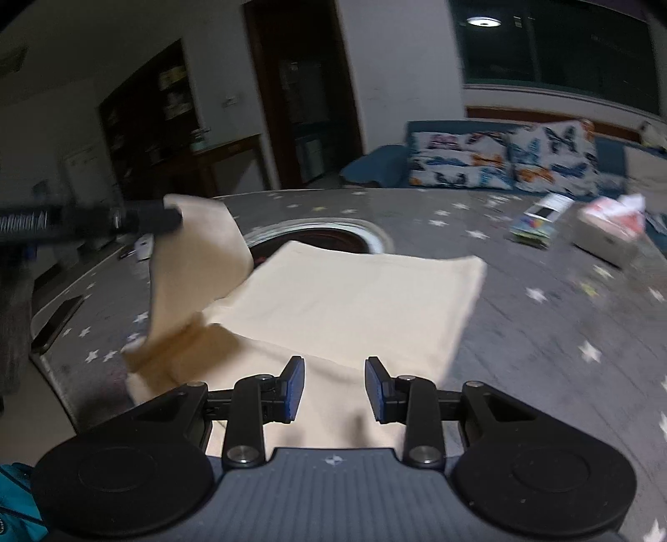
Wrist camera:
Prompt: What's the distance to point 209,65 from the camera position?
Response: Roughly 87.3 in from the viewpoint.

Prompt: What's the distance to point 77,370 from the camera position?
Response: Roughly 11.7 in from the viewpoint.

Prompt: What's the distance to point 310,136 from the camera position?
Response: Roughly 131.4 in from the viewpoint.

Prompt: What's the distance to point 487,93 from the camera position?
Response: Roughly 72.6 in from the viewpoint.

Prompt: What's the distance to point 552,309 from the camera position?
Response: Roughly 10.1 in from the viewpoint.

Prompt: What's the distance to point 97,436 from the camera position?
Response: Roughly 1.9 in from the viewpoint.

